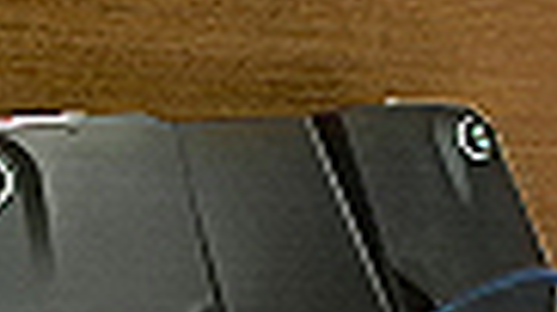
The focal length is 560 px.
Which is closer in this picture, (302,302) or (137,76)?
(302,302)

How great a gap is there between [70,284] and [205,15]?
537mm

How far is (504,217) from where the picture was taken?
662mm

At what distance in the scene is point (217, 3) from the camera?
34.73 inches

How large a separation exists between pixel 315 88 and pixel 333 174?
198mm

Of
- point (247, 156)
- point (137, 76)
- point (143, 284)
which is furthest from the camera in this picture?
point (137, 76)

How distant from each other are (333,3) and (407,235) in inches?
18.49

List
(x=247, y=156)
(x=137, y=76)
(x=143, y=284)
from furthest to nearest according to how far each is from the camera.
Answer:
(x=137, y=76), (x=247, y=156), (x=143, y=284)

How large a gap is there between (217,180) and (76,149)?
14.3cm

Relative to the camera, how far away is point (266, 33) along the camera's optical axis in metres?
0.826

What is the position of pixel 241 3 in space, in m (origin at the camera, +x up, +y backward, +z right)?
(0.236, -0.881, -0.056)

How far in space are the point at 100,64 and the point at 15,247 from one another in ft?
1.359

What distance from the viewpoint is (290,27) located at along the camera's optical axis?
0.857 metres

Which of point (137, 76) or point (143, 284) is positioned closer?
point (143, 284)

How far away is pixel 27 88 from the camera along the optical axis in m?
0.780

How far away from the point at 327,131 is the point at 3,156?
0.340 meters

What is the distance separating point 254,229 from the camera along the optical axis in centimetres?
55.5

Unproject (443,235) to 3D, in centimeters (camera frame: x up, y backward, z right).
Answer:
(-8.9, -60.8, 18.3)

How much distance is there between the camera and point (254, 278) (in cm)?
52.8

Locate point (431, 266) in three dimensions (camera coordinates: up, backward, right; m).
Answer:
(-0.118, -0.583, 0.163)

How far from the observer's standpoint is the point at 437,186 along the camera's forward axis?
0.636m

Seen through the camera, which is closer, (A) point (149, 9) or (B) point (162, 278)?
(B) point (162, 278)

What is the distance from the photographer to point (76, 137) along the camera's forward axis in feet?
1.612
